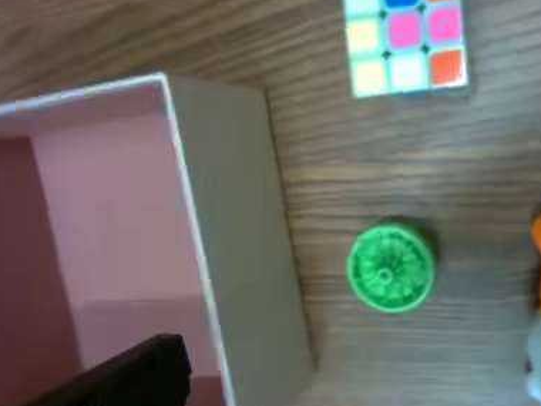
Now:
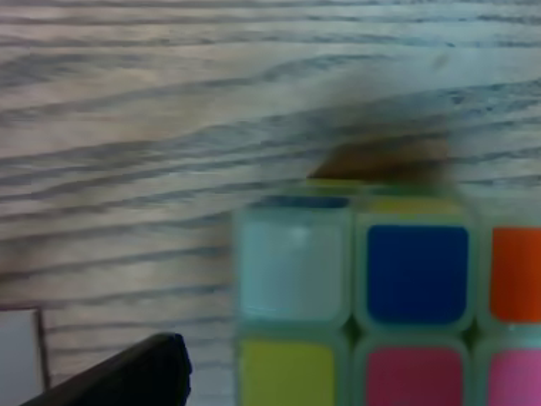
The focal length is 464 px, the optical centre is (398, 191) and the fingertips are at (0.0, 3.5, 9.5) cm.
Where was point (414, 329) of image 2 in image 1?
[402, 8]
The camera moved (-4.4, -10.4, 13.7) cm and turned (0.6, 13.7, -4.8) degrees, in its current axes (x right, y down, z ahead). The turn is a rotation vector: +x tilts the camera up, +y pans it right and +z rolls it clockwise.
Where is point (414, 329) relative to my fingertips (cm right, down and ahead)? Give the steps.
Match in image 1: (402, 8)
Lens distortion: small
With the camera's turn undone = (402, 8) rotated by (-0.6, -13.7, 4.8) degrees = (305, 6)
Shift in y = 6 - 329 = -323 px
Pixels from centre = 6 - 191 = -185 px
Depth = (focal length * move down - pixels from centre * move ahead) / shift = (464 * (-10.4) - (-185) * 13.7) / (-323) = (-4825.6 - (-2534.5)) / (-323) = -2291.1 / (-323) = 7.1 cm
Right of the camera = (x - centre x) * depth / focal length = (414 - 398) * 7.1 / 464 = 0.2 cm
Down from the camera = (y - centre y) * depth / focal length = (329 - 191) * 7.1 / 464 = 2.1 cm
From the fingertips = (right, down, depth) - fingertips = (0.2, 2.1, 7.1) - (0.0, 3.5, 9.5) = (0.2, -1.4, -2.4) cm
Between the fingers? no
